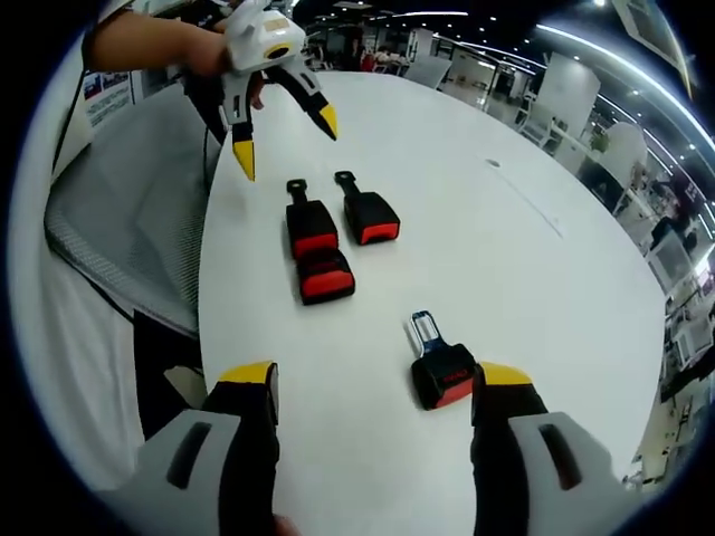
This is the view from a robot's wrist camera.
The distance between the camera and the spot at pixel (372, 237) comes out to 10.4 inches.
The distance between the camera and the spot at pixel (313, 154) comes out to 16.2 inches.
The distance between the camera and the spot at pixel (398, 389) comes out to 6.9 inches.
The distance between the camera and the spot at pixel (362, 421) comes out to 6.1 inches.
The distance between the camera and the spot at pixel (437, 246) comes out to 11.4 inches.
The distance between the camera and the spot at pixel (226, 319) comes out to 7.5 inches.
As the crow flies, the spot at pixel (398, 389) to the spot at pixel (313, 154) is 16.3 inches.
